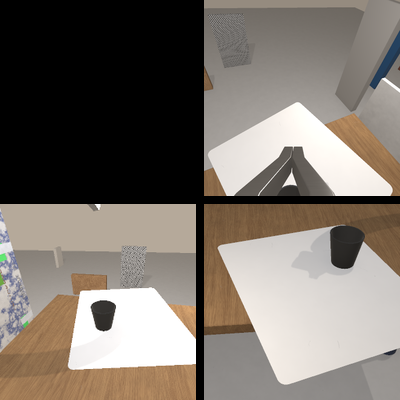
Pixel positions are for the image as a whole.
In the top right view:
In this image, the depth of the surface at [362, 77] is roughly 1.37 metres.
In this image, the depth of the surface at [328, 70] is roughly 2.20 metres.
In this image, the depth of the surface at [264, 110] is roughly 1.54 metres.
In this image, the depth of the surface at [224, 86] is roughly 1.74 metres.
In this image, the depth of the surface at [349, 66] is roughly 1.49 metres.
In this image, the depth of the surface at [355, 176] is roughly 0.50 metres.
Measured from the camera, the surface at [330, 146] is 0.57 metres away.
